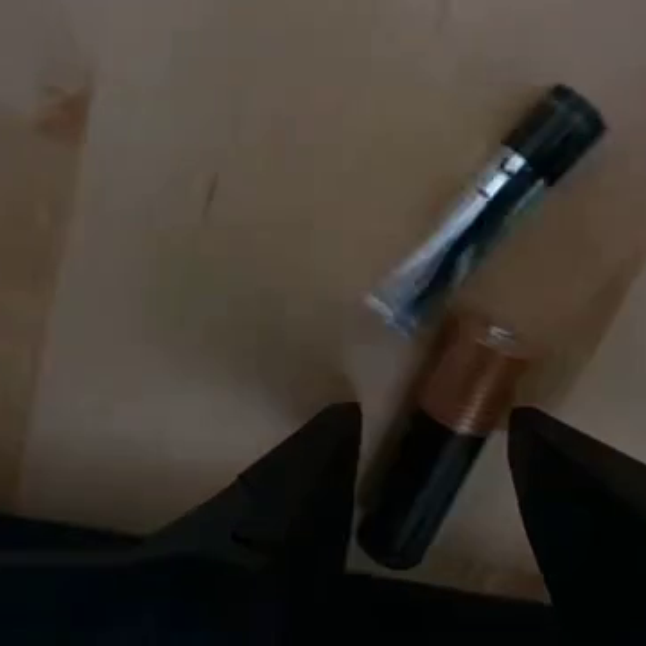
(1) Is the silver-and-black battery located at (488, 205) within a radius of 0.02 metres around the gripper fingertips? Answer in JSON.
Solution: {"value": false}
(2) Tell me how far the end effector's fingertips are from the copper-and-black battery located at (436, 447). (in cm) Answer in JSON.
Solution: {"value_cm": 0.5}
